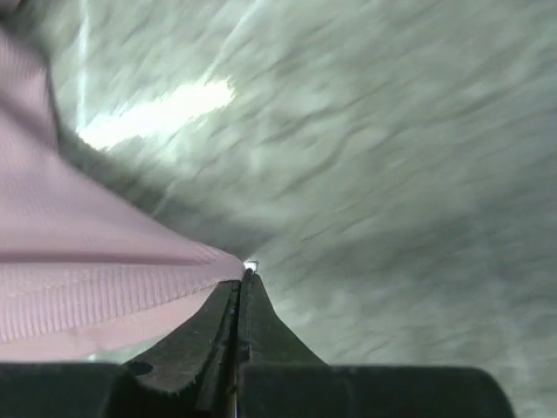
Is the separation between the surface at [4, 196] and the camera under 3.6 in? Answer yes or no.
No.

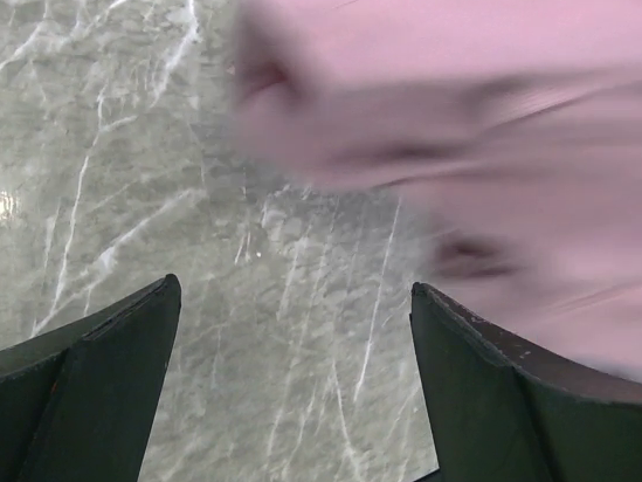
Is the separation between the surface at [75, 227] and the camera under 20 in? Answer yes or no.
Yes.

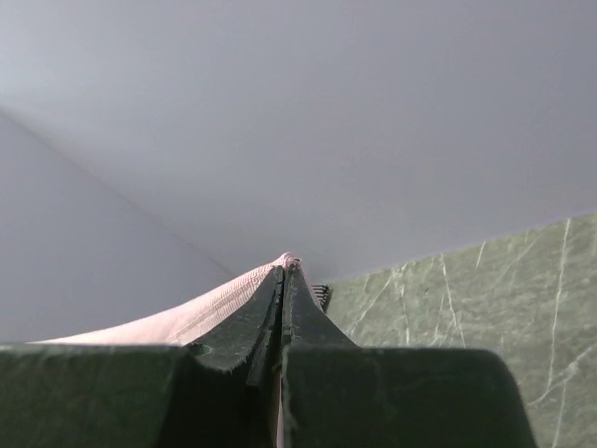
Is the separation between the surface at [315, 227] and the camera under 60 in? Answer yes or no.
Yes.

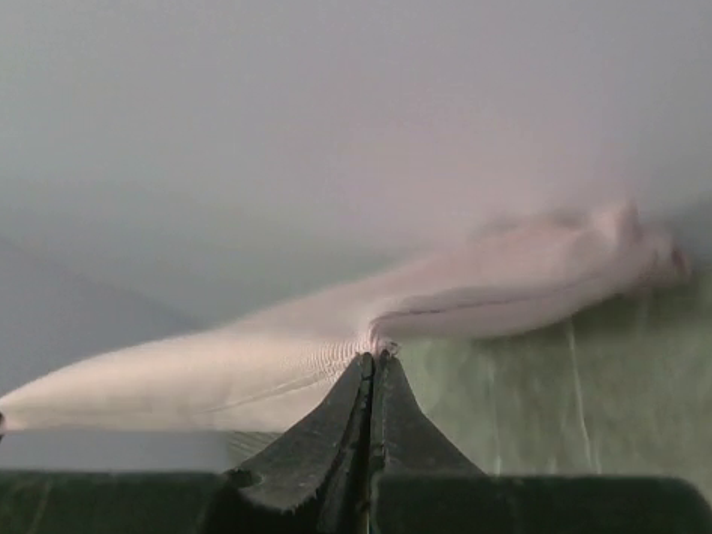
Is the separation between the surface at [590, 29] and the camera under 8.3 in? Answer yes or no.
No.

